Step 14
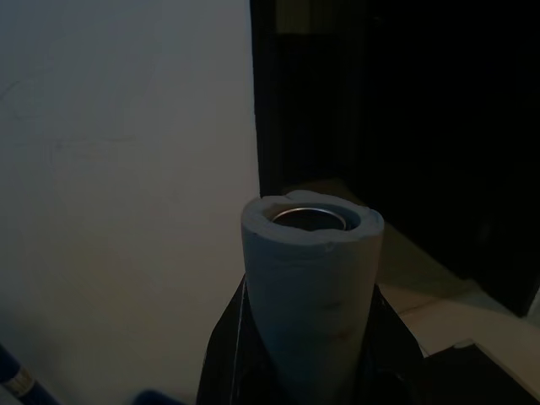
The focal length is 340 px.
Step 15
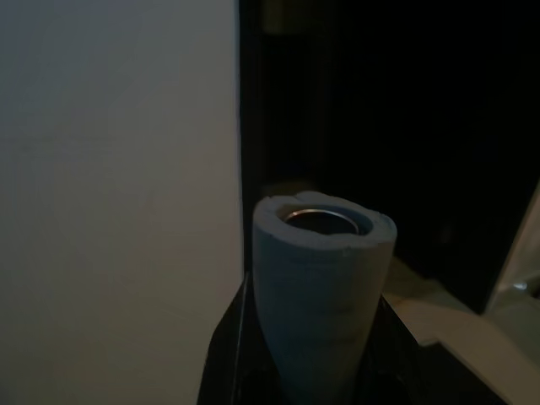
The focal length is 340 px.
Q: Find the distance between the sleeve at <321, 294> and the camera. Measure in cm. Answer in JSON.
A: {"value_cm": 6.1}
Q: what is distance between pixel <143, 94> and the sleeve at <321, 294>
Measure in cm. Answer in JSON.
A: {"value_cm": 33.2}
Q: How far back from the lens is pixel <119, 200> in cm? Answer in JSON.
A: {"value_cm": 37.5}
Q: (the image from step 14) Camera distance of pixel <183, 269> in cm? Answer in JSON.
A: {"value_cm": 48.0}
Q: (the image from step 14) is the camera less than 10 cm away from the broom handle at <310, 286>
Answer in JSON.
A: {"value": true}
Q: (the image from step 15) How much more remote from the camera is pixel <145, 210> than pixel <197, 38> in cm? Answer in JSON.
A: {"value_cm": 5.7}
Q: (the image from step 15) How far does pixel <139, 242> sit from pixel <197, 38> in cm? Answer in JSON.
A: {"value_cm": 23.8}
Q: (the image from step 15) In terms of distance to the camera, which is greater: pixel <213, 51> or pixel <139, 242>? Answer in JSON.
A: {"value": "pixel <139, 242>"}
